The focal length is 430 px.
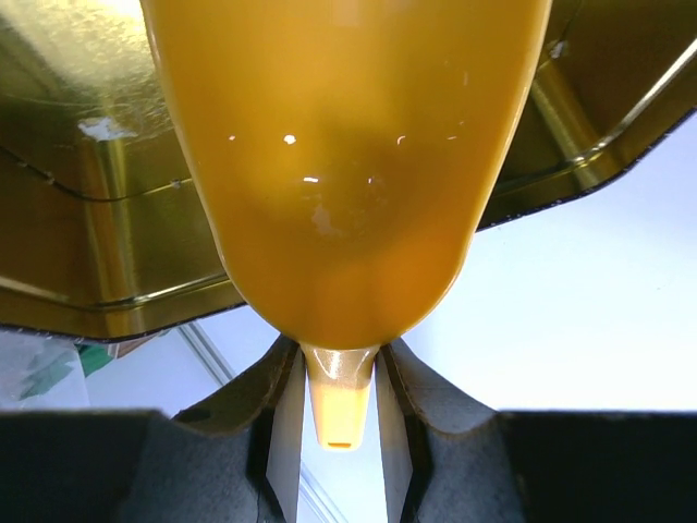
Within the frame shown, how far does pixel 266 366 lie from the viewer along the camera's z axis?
9.7 centimetres

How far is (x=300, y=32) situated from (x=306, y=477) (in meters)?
0.867

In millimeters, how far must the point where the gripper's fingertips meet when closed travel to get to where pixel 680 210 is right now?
441

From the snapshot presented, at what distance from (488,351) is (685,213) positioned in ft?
0.896

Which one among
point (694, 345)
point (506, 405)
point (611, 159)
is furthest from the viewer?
point (506, 405)

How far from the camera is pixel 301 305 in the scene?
116mm

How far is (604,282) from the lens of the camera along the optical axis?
1.573 ft

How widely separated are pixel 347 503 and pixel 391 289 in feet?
2.679

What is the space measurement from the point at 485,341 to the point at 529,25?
0.541 meters

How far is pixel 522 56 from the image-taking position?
0.080m

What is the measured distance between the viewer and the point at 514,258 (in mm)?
515

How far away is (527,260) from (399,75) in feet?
1.555

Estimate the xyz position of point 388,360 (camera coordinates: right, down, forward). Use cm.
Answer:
(1.0, 2.4, 10.3)

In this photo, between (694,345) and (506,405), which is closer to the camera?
(694,345)

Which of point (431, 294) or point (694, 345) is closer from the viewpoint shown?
point (431, 294)

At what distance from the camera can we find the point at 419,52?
0.268ft

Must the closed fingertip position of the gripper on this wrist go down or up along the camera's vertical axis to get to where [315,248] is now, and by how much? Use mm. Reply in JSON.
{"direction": "up", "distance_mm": 24}

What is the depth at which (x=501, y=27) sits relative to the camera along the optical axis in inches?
3.03

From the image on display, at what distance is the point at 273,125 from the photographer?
0.298ft

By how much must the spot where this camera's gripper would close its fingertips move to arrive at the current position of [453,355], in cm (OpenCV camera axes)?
(15.4, 11.1, 45.4)

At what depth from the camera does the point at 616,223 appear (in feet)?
1.486

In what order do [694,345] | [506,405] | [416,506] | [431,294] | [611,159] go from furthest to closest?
[506,405]
[694,345]
[611,159]
[431,294]
[416,506]

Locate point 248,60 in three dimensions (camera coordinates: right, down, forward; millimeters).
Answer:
(-19, -40, 83)

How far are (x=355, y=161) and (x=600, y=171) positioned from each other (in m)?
0.090

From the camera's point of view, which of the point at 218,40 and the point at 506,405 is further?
the point at 506,405

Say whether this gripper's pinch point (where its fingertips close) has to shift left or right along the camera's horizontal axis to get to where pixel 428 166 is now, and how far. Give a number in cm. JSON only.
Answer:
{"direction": "right", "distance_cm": 2.0}

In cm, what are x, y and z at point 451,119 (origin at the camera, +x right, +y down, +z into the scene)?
(2.2, -3.0, 8.8)
